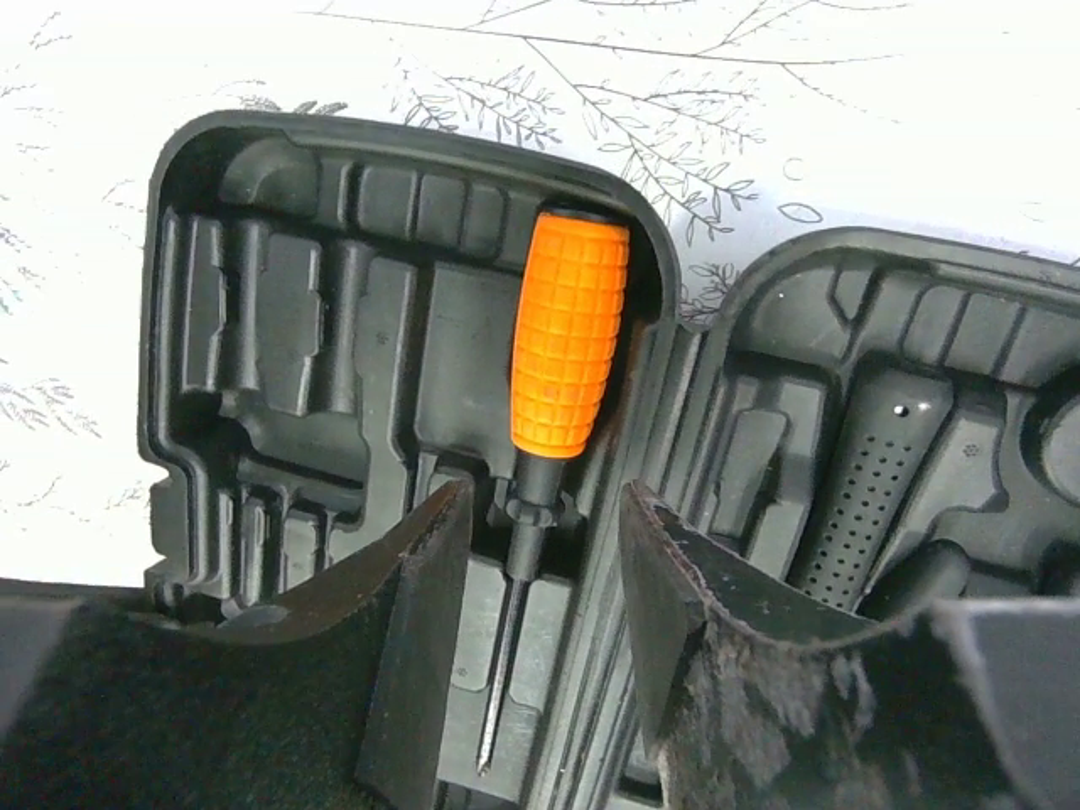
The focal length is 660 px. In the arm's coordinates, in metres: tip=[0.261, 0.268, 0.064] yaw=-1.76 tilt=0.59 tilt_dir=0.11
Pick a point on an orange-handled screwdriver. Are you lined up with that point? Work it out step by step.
Orange-handled screwdriver: pixel (579, 252)
Going straight down, the gripper lands at: (564, 449)
Offset right in the picture ≈ 0.004 m
Offset up in the picture ≈ 0.052 m
Picture right, in the arm's axes = (cos(yaw), sin(yaw)) = (cos(-1.76), sin(-1.76)) = (-0.188, -0.982)
Picture up, in the arm's axes = (-sin(yaw), cos(yaw)) = (0.982, -0.188)
Move = offset right * picture right + offset up * picture up = 0.004 * (-0.188, -0.982) + 0.052 * (0.982, -0.188) = (0.050, -0.014) m
Goal = tip + move = (0.261, 0.268) + (0.050, -0.014) = (0.311, 0.254) m
Length of the move = sqrt(0.050^2 + (-0.014)^2) = 0.052 m
Lined up (within 0.02 m)? 0.052 >= 0.02, so no
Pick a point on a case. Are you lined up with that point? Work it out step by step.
Case: pixel (868, 429)
Going straight down, the gripper lands at: (564, 449)
Offset right in the picture ≈ 0.078 m
Offset up in the picture ≈ 0.007 m
Picture right, in the arm's axes = (cos(yaw), sin(yaw)) = (cos(-1.76), sin(-1.76)) = (-0.188, -0.982)
Picture up, in the arm's axes = (-sin(yaw), cos(yaw)) = (0.982, -0.188)
Move = offset right * picture right + offset up * picture up = 0.078 * (-0.188, -0.982) + 0.007 * (0.982, -0.188) = (-0.008, -0.078) m
Goal = tip + move = (0.261, 0.268) + (-0.008, -0.078) = (0.253, 0.190) m
Length of the move = sqrt((-0.008)^2 + (-0.078)^2) = 0.078 m
Lined up (within 0.02 m)? 0.078 >= 0.02, so no
